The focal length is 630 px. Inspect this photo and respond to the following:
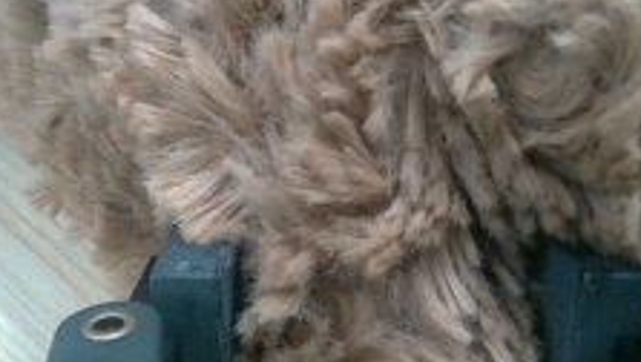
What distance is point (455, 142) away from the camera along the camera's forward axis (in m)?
0.080

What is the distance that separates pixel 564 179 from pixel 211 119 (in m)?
0.048

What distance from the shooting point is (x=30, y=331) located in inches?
6.69

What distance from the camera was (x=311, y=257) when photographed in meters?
0.081

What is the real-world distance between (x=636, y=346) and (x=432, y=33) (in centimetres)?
4.6

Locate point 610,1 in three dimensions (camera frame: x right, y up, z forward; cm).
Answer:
(3.4, 2.1, 7.2)

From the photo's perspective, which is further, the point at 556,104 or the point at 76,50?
the point at 76,50

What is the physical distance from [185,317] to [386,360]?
2.6 cm

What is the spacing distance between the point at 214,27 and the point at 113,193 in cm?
4.4

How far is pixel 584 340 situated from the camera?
7.7 cm

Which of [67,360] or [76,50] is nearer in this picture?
[67,360]

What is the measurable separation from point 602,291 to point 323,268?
3.4 cm

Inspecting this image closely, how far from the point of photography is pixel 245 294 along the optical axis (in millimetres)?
83

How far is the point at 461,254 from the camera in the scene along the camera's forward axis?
8.1 cm

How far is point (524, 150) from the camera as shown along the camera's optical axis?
0.079m

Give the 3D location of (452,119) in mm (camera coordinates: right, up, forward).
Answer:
(17, 8, 80)

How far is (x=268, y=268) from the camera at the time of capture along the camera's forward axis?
8.2 cm

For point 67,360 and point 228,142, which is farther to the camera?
point 228,142

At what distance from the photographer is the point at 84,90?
0.114 m

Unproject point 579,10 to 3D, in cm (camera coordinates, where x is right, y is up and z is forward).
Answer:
(3.0, 2.0, 7.3)
